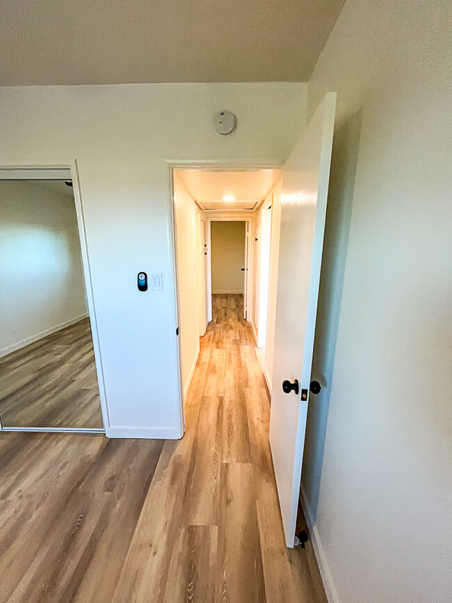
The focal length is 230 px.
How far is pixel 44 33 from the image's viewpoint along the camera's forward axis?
41.4 inches

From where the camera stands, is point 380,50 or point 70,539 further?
point 70,539

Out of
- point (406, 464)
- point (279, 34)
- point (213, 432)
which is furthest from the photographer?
point (213, 432)

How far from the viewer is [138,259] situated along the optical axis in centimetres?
161

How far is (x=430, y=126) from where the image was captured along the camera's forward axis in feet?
1.70

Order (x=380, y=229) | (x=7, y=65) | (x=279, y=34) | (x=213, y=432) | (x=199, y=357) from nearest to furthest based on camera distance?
1. (x=380, y=229)
2. (x=279, y=34)
3. (x=7, y=65)
4. (x=213, y=432)
5. (x=199, y=357)

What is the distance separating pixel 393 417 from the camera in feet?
2.09

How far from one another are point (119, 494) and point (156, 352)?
35.3 inches

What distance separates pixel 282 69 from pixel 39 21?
1.16 metres

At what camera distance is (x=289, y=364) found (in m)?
1.19

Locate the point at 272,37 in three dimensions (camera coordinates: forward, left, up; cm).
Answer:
(107, -22, 123)

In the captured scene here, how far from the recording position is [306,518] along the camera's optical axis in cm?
132

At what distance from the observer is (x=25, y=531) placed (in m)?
1.26

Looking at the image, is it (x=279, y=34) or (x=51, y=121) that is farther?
(x=51, y=121)

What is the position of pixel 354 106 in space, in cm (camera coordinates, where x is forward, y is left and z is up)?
(84, -47, 71)

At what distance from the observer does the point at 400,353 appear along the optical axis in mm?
612

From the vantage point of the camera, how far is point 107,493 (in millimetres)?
1460

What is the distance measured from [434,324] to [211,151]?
1.49 meters

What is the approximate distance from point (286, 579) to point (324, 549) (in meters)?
0.22

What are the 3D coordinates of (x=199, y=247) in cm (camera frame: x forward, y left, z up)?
(372, 43, 88)

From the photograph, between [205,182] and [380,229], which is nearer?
[380,229]

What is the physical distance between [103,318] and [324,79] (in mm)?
1928

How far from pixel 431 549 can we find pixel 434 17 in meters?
1.16
